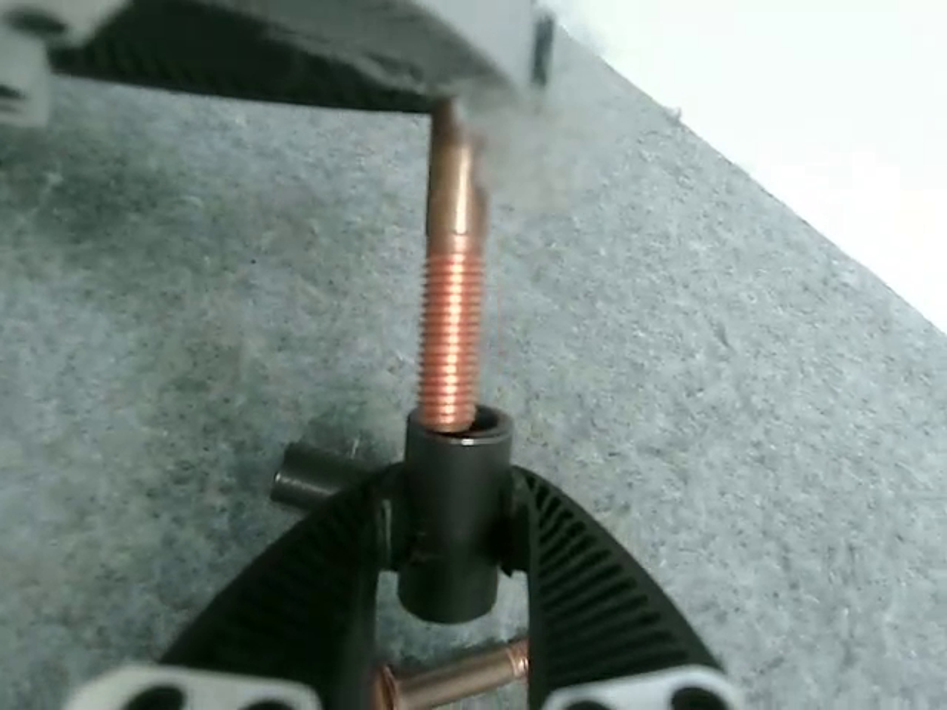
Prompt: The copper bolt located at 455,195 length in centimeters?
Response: 5.3 centimeters.

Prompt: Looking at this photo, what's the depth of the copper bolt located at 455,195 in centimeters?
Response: 11.5 centimeters.

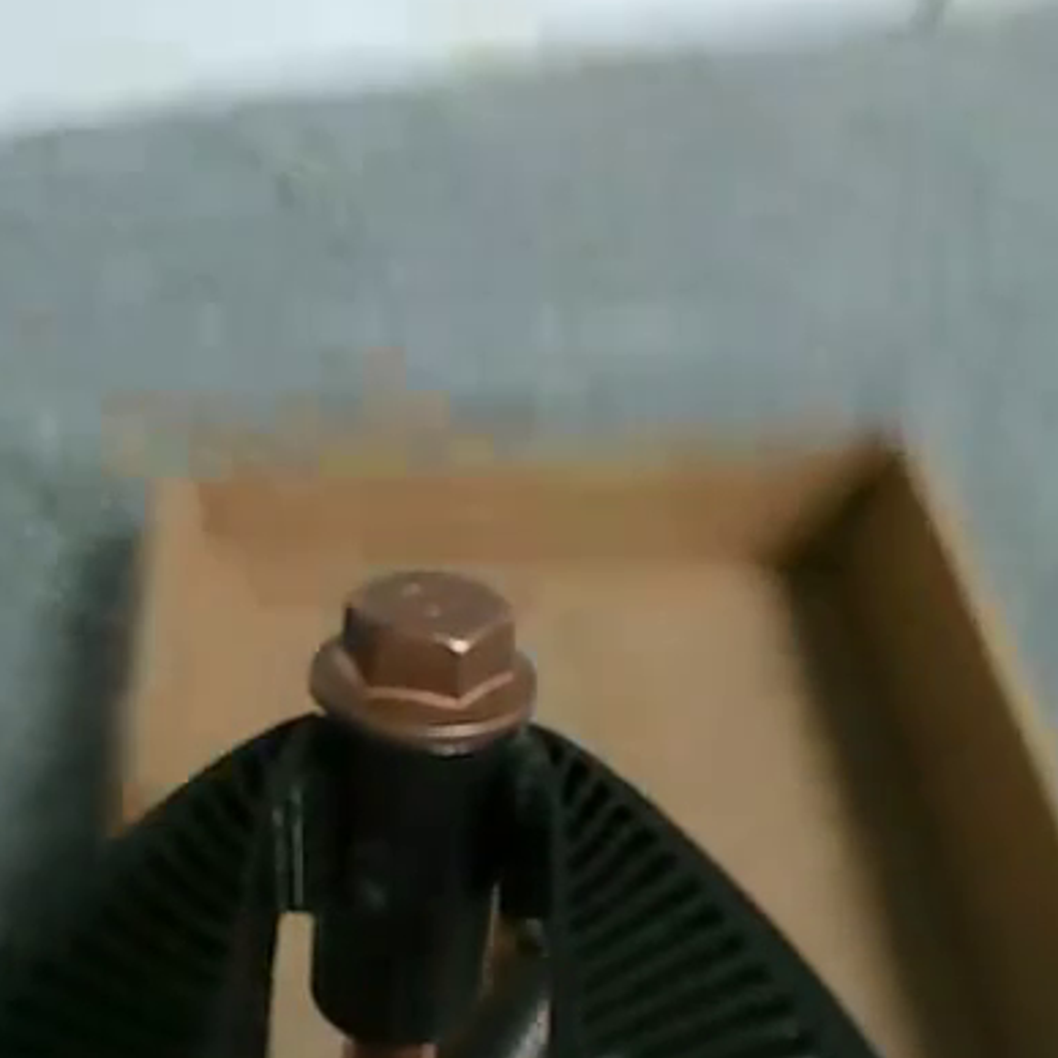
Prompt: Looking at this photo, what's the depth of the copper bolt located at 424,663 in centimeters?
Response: 11.2 centimeters.

